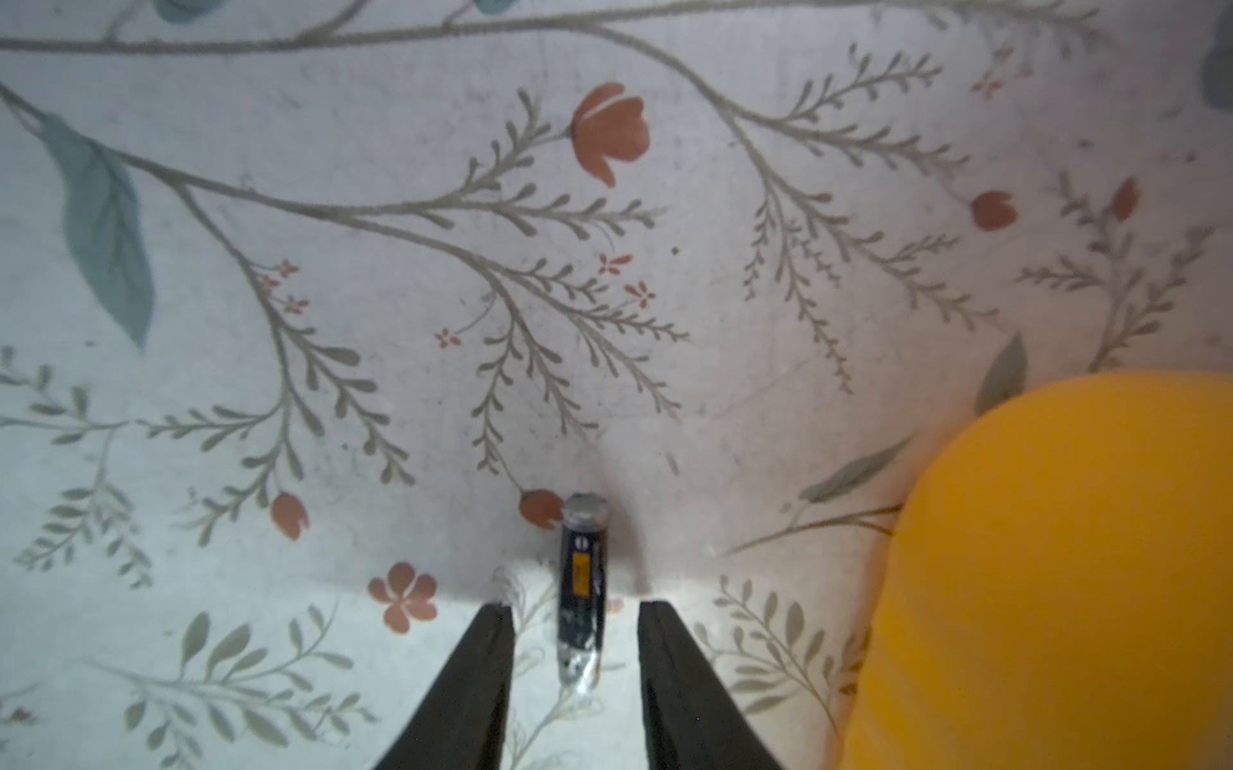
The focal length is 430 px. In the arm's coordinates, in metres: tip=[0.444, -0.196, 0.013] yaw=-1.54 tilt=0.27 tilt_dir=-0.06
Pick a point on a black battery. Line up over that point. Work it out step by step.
Black battery: pixel (582, 568)
Spot straight below the gripper: (587, 620)
Offset right in the picture ≈ -0.002 m
Offset up in the picture ≈ 0.012 m
Picture right, in the arm's axes = (cos(yaw), sin(yaw)) = (cos(-1.54), sin(-1.54)) = (0.031, -1.000)
Picture up, in the arm's axes = (-sin(yaw), cos(yaw)) = (1.000, 0.031)
Move = offset right * picture right + offset up * picture up = -0.002 * (0.031, -1.000) + 0.012 * (1.000, 0.031) = (0.012, 0.002) m
New position = tip + move = (0.444, -0.196) + (0.012, 0.002) = (0.456, -0.194) m
Distance to move = sqrt(0.012^2 + 0.002^2) = 0.012 m
Lined up already (within 0.02 m)? 0.012 < 0.02, so yes
